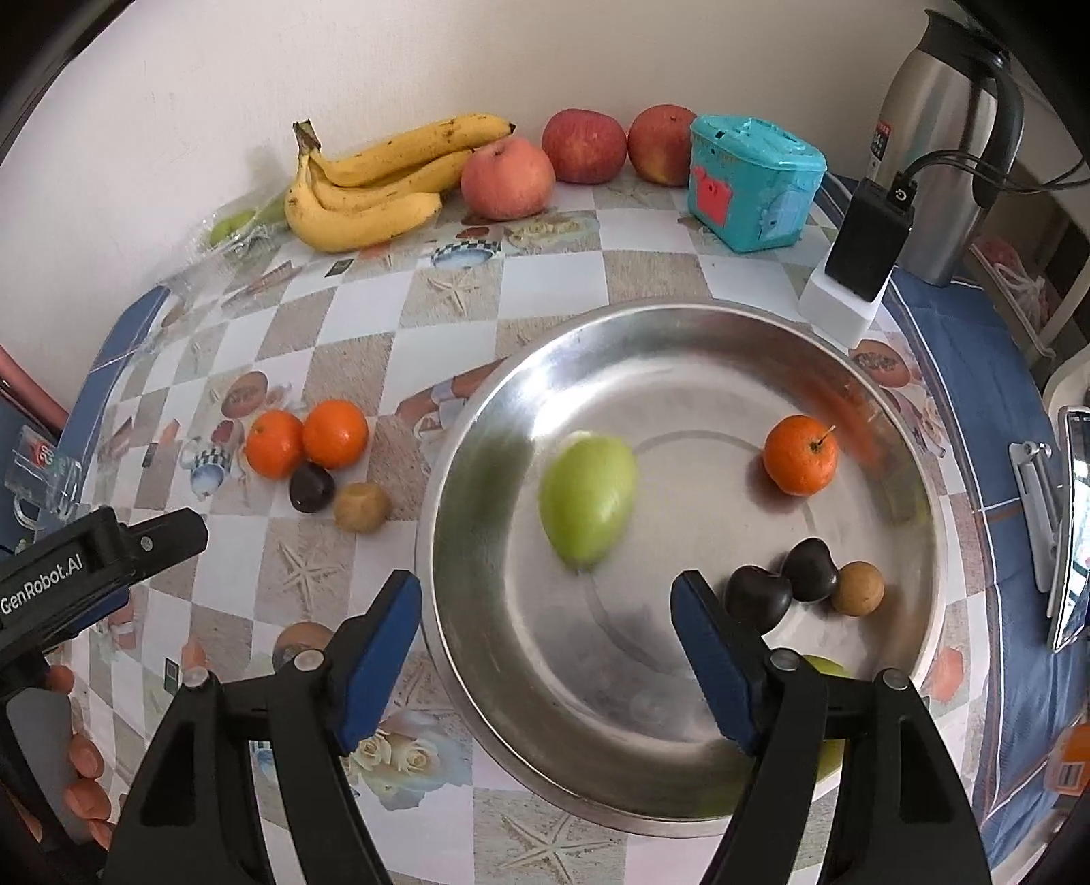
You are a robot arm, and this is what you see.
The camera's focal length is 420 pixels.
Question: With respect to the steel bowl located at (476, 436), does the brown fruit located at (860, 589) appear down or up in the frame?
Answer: Down

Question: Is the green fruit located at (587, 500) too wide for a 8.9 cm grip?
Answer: No

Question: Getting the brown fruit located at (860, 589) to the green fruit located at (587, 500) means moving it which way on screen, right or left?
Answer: Left

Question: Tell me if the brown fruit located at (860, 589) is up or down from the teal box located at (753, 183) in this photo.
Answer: Down

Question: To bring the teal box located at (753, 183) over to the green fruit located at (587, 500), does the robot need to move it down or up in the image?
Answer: Down

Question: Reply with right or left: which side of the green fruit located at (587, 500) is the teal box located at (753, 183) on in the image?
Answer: Right

